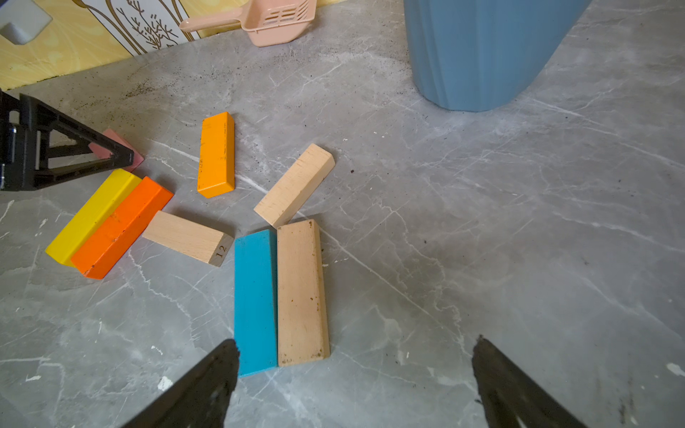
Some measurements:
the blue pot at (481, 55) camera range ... 16.3 centimetres
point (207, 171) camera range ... 22.9 centimetres
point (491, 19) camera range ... 14.2 centimetres
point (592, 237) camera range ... 16.3 centimetres
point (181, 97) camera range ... 31.0 centimetres
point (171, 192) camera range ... 23.3 centimetres
